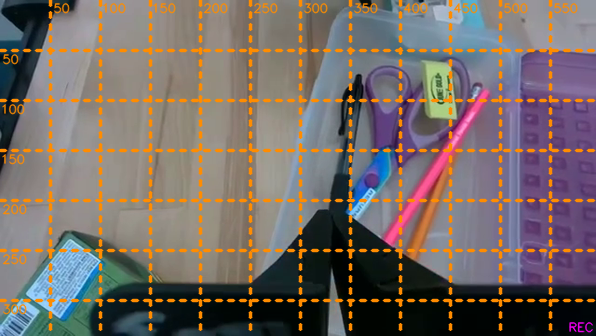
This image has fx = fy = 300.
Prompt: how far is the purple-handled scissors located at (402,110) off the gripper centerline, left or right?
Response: 6.5 cm right.

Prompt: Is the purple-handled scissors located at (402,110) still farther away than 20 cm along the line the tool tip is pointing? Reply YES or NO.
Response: NO.

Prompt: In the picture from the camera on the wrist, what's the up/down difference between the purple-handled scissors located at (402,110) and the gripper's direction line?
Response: 1.8 cm up.

